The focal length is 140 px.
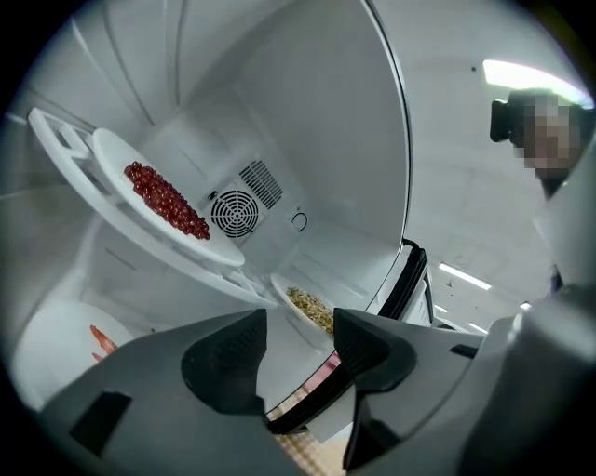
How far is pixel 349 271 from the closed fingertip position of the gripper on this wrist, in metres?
0.172

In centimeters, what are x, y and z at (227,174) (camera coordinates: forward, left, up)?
(19.5, 11.3, 10.2)

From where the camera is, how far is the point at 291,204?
0.295 metres

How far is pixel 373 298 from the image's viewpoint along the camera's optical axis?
216 millimetres

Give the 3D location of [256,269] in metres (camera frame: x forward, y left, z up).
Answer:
(0.294, 0.094, -0.066)

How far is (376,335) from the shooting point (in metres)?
0.052

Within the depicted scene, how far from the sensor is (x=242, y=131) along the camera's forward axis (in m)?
0.181

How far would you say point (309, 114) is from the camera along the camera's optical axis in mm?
135

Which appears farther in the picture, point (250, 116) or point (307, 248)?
point (307, 248)

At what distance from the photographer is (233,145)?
0.597 feet

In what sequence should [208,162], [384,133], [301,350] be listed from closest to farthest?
[384,133] → [208,162] → [301,350]

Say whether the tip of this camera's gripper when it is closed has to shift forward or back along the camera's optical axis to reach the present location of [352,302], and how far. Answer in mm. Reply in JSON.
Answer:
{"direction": "forward", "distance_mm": 114}

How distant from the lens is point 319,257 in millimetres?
307

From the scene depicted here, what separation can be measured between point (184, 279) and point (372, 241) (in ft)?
1.168

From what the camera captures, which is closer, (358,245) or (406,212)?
(406,212)

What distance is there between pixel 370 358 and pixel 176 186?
0.265 metres

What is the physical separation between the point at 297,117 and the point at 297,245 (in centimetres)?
26.3

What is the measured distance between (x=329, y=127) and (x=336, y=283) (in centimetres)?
24.8

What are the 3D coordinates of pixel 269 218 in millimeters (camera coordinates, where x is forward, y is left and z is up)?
(274, 60, 40)

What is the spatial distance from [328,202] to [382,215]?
107 mm

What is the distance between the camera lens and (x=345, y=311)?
8.5cm

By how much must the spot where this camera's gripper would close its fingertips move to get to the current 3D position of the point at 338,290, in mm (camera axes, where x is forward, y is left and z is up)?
(137, -64, -42)

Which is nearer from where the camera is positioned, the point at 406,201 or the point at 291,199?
the point at 406,201

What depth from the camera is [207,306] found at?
24.1 cm

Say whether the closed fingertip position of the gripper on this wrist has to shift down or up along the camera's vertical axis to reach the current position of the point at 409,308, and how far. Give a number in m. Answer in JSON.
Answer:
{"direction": "down", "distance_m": 0.076}

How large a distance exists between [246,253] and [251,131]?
0.218 meters

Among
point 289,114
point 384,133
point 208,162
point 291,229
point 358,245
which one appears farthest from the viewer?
point 291,229
